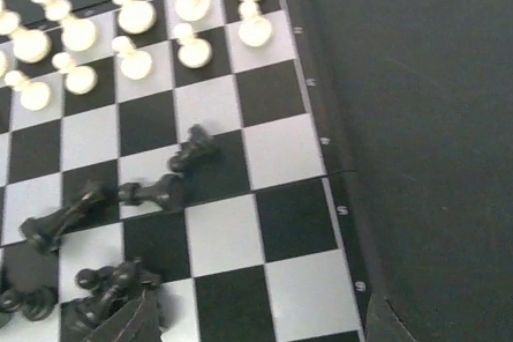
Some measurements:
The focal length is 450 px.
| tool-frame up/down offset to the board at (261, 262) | down by 4.6cm |
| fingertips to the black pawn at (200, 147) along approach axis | 11.4cm |
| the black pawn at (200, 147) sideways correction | left by 2.7cm |
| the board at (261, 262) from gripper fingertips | 9.3cm |
